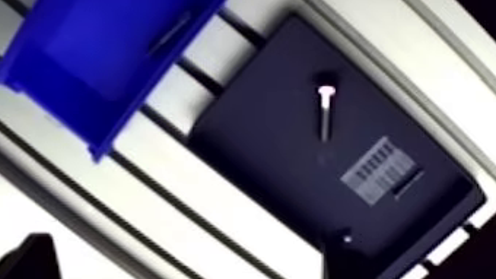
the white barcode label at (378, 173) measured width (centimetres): 5
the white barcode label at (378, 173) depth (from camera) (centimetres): 44
